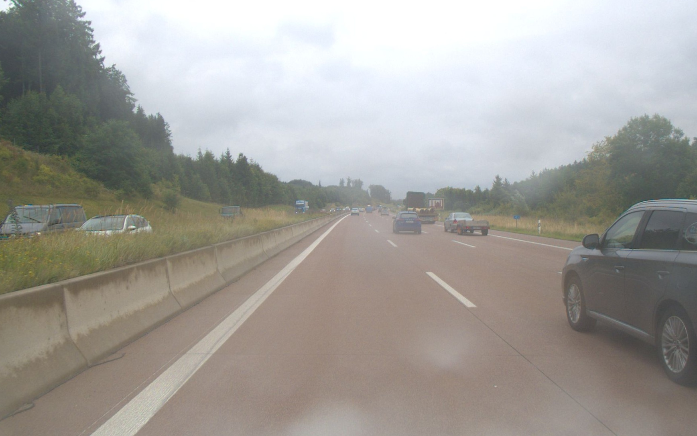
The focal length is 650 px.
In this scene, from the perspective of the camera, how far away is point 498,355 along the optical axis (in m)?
6.97

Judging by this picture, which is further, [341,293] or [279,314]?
[341,293]

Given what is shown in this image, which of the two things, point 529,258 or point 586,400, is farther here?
point 529,258

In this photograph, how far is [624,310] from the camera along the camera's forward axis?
7.16m

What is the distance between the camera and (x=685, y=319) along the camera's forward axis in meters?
5.90

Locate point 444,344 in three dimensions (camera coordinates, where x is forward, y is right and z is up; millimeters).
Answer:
(7607, 1125, -1418)

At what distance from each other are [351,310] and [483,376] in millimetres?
4186

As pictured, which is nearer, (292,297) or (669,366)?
(669,366)

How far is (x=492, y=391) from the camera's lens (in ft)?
18.4

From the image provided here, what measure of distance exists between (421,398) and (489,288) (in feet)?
26.7

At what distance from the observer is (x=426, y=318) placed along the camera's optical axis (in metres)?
9.47

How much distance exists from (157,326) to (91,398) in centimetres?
293

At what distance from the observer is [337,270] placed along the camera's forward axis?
17.0 m

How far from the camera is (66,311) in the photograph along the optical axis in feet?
20.7

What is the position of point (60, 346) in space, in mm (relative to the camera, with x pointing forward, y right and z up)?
(5969, -2610, -1111)

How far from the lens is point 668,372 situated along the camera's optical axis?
634cm

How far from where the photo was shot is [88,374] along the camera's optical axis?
20.0 feet

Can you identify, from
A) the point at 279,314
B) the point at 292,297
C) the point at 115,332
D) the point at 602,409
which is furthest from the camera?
the point at 292,297

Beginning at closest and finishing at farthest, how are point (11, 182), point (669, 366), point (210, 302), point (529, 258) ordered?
1. point (669, 366)
2. point (210, 302)
3. point (529, 258)
4. point (11, 182)

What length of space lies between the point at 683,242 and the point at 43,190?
71.2 m

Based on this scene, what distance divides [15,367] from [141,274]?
3.29 m

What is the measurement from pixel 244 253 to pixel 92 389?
35.4 ft

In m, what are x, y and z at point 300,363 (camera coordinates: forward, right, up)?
(6.63, -0.49, -1.41)
